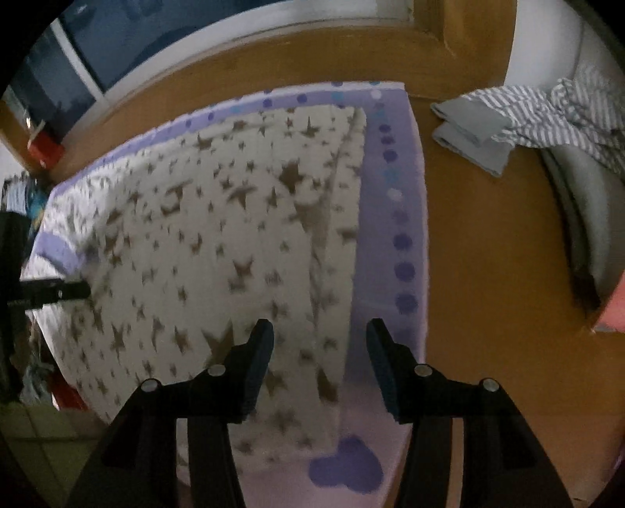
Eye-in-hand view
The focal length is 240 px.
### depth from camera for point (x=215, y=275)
It's about 14.1 cm away.

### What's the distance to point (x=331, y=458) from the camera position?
9.8 cm, roughly.

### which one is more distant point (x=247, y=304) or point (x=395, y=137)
Point (x=395, y=137) lies farther out.

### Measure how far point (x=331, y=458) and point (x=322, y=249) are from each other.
I get 12.1 cm.

